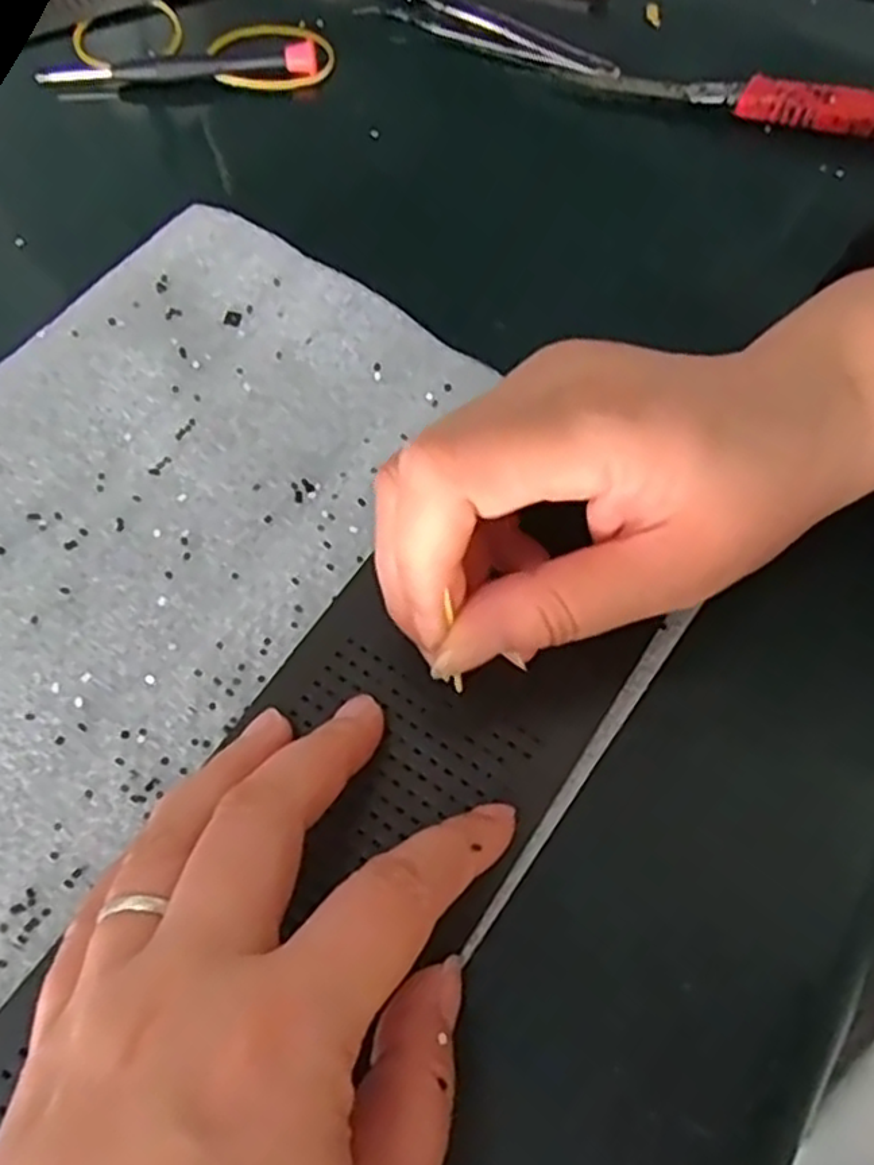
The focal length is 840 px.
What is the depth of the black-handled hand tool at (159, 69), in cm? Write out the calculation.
Edge pixels: (36, 73), (318, 57)
True span across the line of sight: about 11.9 cm
Span in pixels = sqrt((318 - 36)^2 + (73 - 57)^2) = 282 px
Distance from the camera = focal length * true span / span in pixels = 840 * 11.9 / 282 = 35.4 cm
